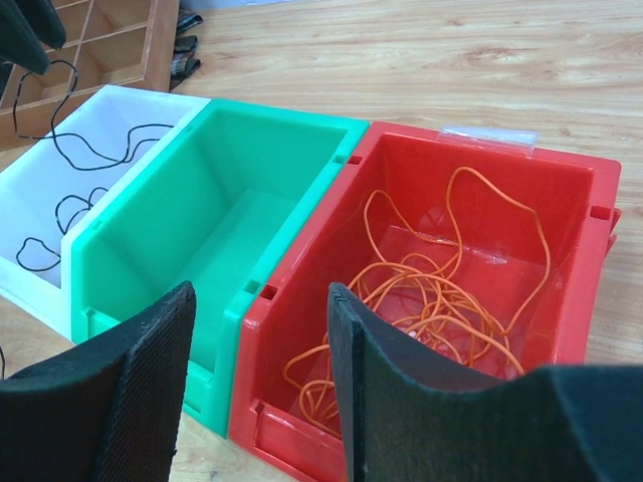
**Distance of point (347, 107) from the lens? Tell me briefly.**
In camera coordinates, point (347, 107) has a depth of 39.8 cm.

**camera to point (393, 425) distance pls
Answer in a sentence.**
From where the picture was taken, point (393, 425) is about 6.4 cm away.

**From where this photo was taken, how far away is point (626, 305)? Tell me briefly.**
In camera coordinates, point (626, 305) has a depth of 24.3 cm.

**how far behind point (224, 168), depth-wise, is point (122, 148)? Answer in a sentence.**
The distance from the camera to point (122, 148) minus the distance to point (224, 168) comes out to 5.2 cm.

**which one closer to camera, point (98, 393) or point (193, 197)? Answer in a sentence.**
Weighing point (98, 393) against point (193, 197) for camera distance, the nearer is point (98, 393).

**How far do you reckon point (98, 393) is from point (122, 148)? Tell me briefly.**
The distance from point (98, 393) to point (122, 148) is 35.2 cm.

